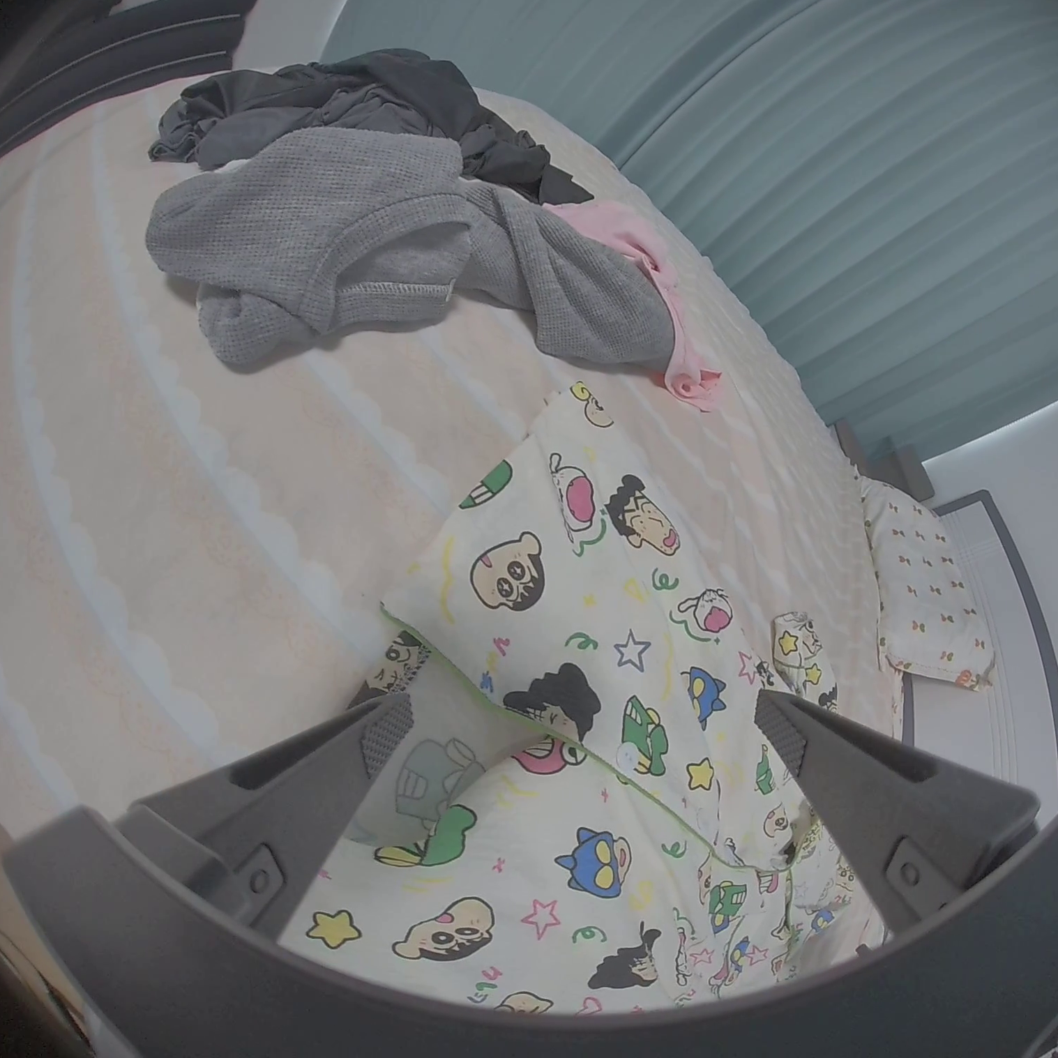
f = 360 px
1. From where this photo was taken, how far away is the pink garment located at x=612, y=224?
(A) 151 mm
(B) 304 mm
B
